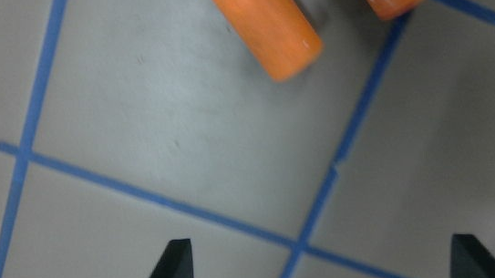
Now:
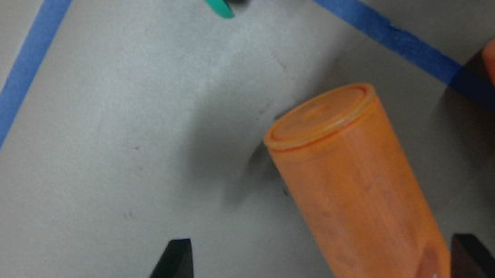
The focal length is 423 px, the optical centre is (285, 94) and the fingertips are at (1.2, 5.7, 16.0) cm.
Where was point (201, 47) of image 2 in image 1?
out of view
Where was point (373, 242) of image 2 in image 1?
[268, 28]
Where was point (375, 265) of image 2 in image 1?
[271, 41]
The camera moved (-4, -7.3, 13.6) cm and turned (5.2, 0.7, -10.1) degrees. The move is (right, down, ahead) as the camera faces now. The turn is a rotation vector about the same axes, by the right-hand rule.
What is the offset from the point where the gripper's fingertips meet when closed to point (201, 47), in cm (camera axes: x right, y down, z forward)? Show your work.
Match in image 1: out of view, so can't triangulate
Depth by eye ≈ 17.6 cm
Right of the camera = (x − centre x) × depth ÷ focal length = (201 − 285) × 17.6 ÷ 423 = -3.5 cm
Down from the camera = (y − centre y) × depth ÷ focal length = (47 − 94) × 17.6 ÷ 423 = -2.0 cm
From the fingertips = (right, down, depth) − fingertips = (-3.5, -2.0, 17.6) − (1.2, 5.7, 16.0) = (-4.7, -7.7, 1.6) cm
Is that point where the fingertips would close? no
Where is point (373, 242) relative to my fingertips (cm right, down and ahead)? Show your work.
Match in image 1: (268, 28)
Lens distortion: small
Without the rotation = (268, 28) rotated by (-5.2, -0.7, 10.1) degrees = (271, 64)
Shift in y = 64 − 242 = -178 px
Pixels from centre = 64 − 94 = -30 px
Depth = (focal length × move down − pixels from centre × move ahead) ÷ shift = (423 × (-7.3) − (-30) × 13.6) ÷ (-178) = (-3087.9 − (-408)) ÷ (-178) = -2679.9 ÷ (-178) = 15.1 cm
Right of the camera = (x − centre x) × depth ÷ focal length = (373 − 285) × 15.1 ÷ 423 = 3.1 cm
Down from the camera = (y − centre y) × depth ÷ focal length = (242 − 94) × 15.1 ÷ 423 = 5.3 cm
From the fingertips = (right, down, depth) − fingertips = (3.1, 5.3, 15.1) − (1.2, 5.7, 16.0) = (1.9, -0.4, -0.9) cm
Is that point where the fingertips would close? yes
